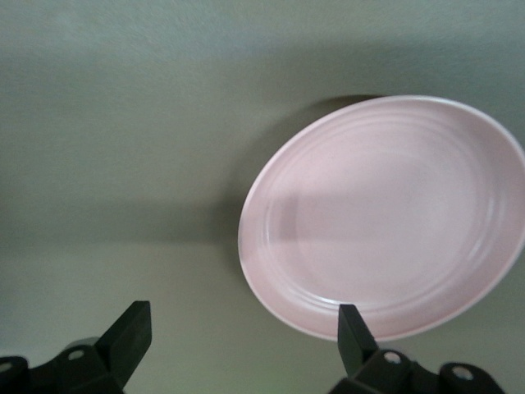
| pre-approach gripper alignment for the pink plate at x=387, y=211 | 10.0 cm right and 4.8 cm up |
| remaining end effector advance to the pink plate | 7.3 cm |
